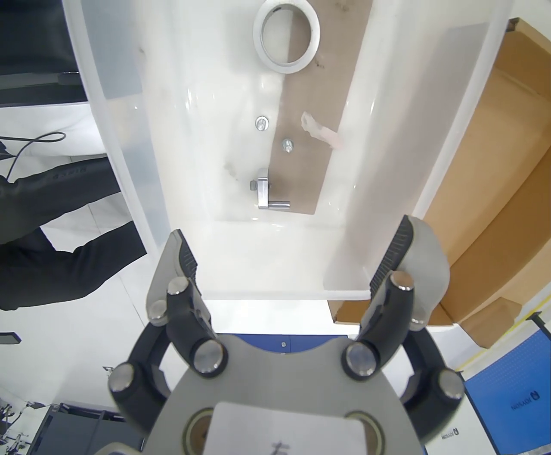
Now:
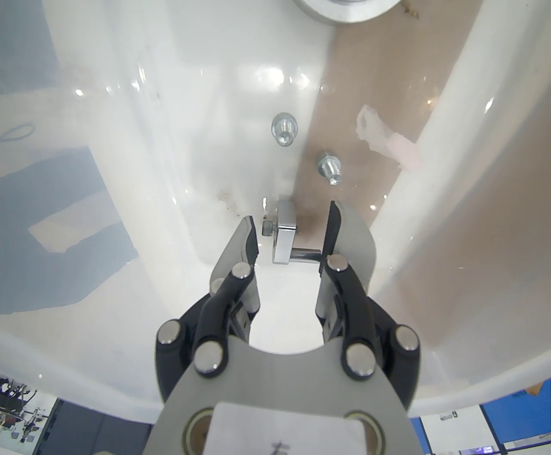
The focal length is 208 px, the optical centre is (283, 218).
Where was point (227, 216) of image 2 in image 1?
[229, 180]
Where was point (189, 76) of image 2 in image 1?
[213, 97]
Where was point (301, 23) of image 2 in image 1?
[268, 73]
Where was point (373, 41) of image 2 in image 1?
[303, 80]
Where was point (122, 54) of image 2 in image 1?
[180, 84]
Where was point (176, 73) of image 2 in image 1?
[207, 95]
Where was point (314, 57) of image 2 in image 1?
[275, 88]
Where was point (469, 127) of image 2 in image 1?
[365, 122]
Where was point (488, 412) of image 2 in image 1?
[487, 422]
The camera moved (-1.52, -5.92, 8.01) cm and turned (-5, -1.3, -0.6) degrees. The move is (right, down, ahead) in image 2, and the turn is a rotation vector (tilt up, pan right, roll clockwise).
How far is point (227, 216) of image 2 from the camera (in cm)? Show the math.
In image 1: (229, 180)
Lens distortion: small
Without the rotation = (229, 180) rotated by (5, 1.3, 0.6) degrees = (233, 161)
Shift in y = 161 - 216 = -55 px
Pixels from centre = 161 - 218 = -57 px
Depth = (focal length * move down - pixels from centre * move ahead) / shift = (208 * (-5.92) - (-57) * 8.01) / (-55) = (-1231.36 - (-456.57)) / (-55) = -774.79 / (-55) = 14.1 cm
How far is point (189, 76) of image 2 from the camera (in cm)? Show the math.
In image 1: (213, 97)
Lens distortion: too large to triangulate
Depth ~ 8.6 cm
